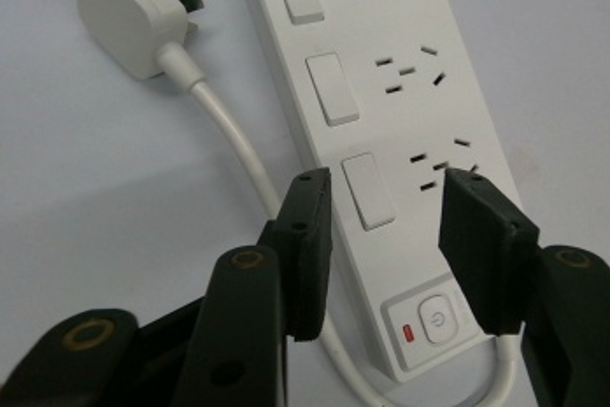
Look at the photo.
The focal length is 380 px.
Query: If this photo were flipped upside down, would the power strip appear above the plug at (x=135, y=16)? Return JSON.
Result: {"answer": "yes"}
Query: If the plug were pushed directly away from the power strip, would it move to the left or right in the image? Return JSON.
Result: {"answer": "left"}
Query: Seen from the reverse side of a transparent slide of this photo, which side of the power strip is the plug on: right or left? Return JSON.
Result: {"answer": "right"}
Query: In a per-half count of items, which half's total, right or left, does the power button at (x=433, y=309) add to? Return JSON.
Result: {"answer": "right"}
